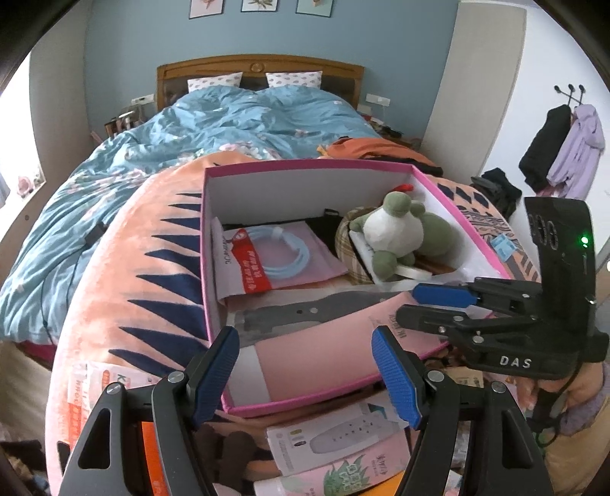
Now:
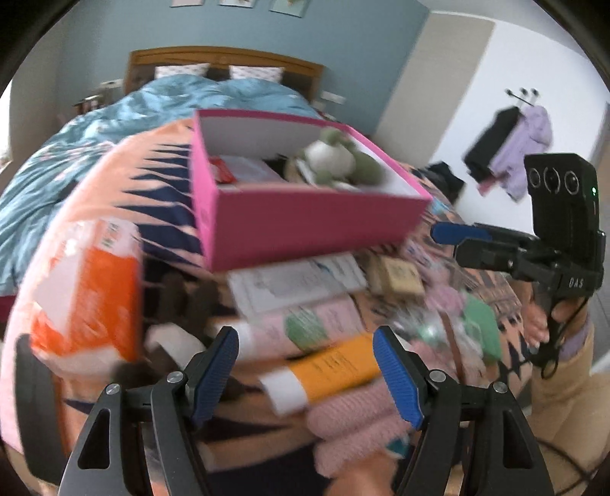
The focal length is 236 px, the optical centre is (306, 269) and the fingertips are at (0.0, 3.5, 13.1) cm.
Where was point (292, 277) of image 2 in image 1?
[337, 429]
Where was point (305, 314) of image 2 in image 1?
[348, 468]
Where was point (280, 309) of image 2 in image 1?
[321, 467]
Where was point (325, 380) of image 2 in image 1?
out of view
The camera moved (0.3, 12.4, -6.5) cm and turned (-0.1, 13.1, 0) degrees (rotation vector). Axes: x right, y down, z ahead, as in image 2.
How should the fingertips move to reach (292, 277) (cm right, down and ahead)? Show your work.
Match in image 1: (337, 429)
Lens distortion: too large to triangulate
Depth: about 22.9 cm
Right of the camera = (x - centre x) * depth / focal length = (292 - 306) * 22.9 / 236 = -1.4 cm
Down from the camera = (y - centre y) * depth / focal length = (277 - 269) * 22.9 / 236 = 0.8 cm
Offset = (right, down, depth) - fingertips = (-1.4, 0.8, 22.9) - (0.0, 3.5, 13.1) = (-1.4, -2.7, 9.8) cm
Between the fingers? no
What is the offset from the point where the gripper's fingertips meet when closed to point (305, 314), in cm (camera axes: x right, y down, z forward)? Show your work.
Match in image 1: (348, 468)
Lens distortion: too large to triangulate
Depth: about 21.2 cm
Right of the camera = (x - centre x) * depth / focal length = (305 - 306) * 21.2 / 236 = -0.1 cm
Down from the camera = (y - centre y) * depth / focal length = (314 - 269) * 21.2 / 236 = 4.0 cm
Offset = (right, down, depth) - fingertips = (-0.1, 4.0, 21.2) - (0.0, 3.5, 13.1) = (-0.1, 0.5, 8.1) cm
Between the fingers? no
